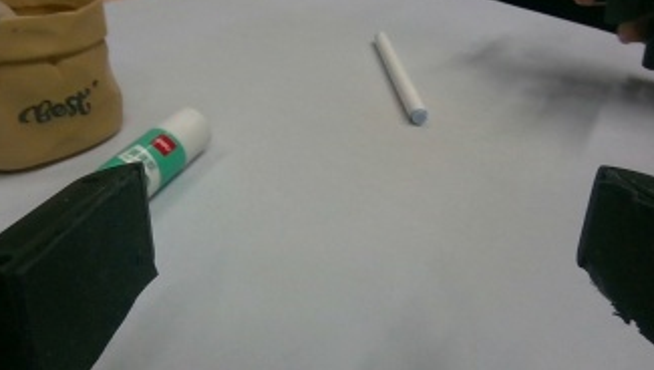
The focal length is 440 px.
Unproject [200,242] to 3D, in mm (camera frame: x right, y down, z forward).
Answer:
(-57, 26, 197)

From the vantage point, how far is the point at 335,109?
0.999 ft

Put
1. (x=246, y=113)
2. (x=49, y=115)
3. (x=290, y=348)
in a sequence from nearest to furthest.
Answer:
(x=290, y=348), (x=49, y=115), (x=246, y=113)

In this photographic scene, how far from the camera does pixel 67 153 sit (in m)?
0.225

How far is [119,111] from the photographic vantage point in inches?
9.73

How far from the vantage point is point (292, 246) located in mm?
203

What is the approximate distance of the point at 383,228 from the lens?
220mm

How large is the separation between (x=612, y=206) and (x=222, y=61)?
1.024 feet

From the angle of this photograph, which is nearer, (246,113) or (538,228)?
(538,228)

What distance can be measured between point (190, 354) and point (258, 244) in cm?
5.8

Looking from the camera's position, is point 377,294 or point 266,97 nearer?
point 377,294

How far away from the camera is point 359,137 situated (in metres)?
0.281

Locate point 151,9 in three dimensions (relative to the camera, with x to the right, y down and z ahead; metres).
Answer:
(-0.170, -0.171, 0.410)

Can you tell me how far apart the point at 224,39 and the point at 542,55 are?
0.317 meters

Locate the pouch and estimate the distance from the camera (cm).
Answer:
(23, 73), 19.1 cm

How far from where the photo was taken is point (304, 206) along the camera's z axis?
224mm

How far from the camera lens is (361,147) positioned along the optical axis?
272 millimetres

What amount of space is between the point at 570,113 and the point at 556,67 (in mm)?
98
